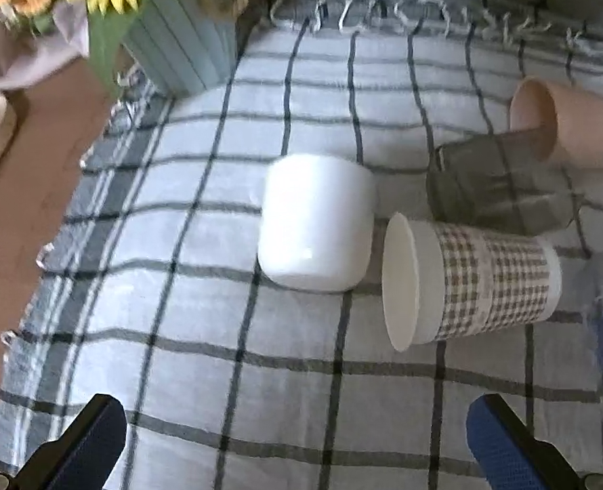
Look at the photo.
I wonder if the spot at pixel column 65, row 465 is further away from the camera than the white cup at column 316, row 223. No
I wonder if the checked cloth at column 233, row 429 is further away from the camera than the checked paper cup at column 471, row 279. Yes
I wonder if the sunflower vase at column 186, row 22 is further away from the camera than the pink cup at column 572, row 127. Yes
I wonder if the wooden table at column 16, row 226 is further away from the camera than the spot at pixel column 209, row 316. Yes
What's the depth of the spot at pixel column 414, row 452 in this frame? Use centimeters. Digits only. 20.1
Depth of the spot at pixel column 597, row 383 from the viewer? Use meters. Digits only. 0.203
